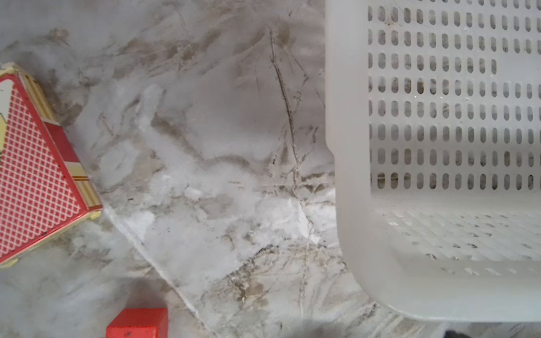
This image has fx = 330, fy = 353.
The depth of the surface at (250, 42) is 22.7cm.
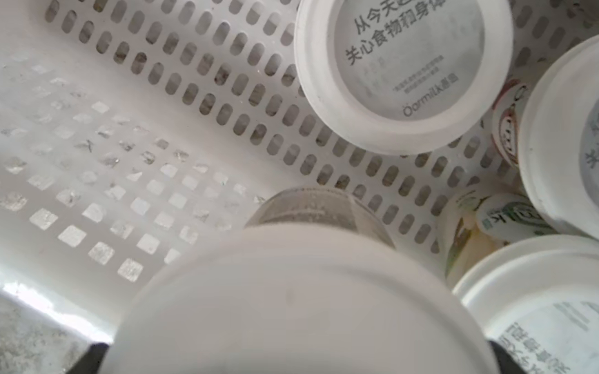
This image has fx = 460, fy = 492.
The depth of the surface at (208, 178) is 21.0cm.
